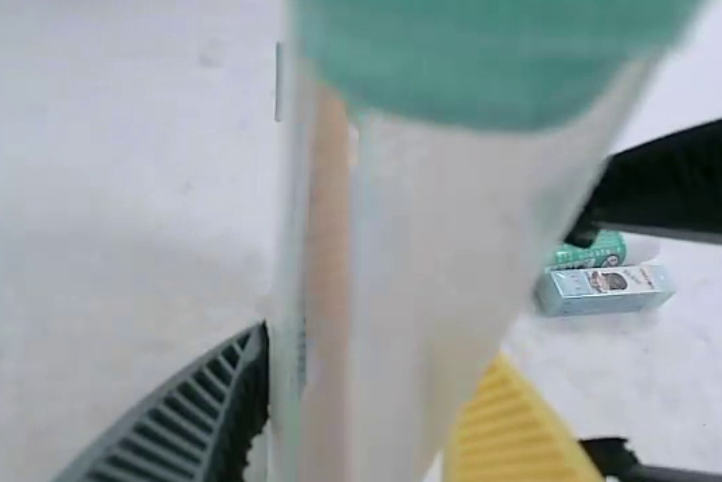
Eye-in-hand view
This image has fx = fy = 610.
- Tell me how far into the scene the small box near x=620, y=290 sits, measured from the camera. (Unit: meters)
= 0.276
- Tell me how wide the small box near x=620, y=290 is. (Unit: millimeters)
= 20
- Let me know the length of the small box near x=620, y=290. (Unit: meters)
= 0.061
